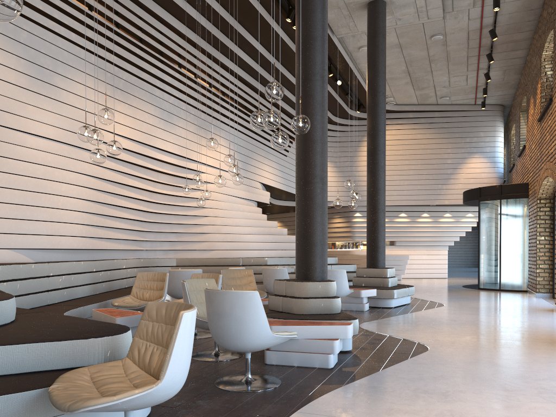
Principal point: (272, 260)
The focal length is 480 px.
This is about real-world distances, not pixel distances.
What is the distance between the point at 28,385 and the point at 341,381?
7.63 ft

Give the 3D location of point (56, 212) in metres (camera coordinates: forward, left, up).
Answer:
(6.38, 2.88, 0.64)

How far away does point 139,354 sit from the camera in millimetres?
2681

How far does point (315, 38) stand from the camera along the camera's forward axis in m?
5.38

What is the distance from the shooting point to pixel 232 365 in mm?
4400

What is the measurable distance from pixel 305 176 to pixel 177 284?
3195mm

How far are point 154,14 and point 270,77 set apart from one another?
4349 millimetres

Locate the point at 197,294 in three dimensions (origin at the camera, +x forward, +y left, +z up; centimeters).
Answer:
(497, 77, -35)

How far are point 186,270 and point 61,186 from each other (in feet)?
7.23

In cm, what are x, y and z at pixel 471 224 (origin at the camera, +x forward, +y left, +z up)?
(1813, -754, 136)

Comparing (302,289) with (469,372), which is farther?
(302,289)

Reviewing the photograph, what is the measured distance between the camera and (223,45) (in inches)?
400

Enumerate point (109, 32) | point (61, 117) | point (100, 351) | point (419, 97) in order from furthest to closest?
1. point (419, 97)
2. point (109, 32)
3. point (61, 117)
4. point (100, 351)

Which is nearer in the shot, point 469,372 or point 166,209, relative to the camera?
point 469,372

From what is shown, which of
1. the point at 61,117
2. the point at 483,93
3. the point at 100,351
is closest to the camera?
the point at 100,351

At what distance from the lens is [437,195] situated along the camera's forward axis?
16962mm

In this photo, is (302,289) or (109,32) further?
(109,32)

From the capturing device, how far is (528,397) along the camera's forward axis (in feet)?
11.2

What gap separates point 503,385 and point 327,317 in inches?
71.1

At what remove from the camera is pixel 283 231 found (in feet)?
38.7

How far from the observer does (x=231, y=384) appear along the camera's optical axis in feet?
12.2

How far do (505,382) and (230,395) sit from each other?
85.6 inches

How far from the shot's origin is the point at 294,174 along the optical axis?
15173 mm
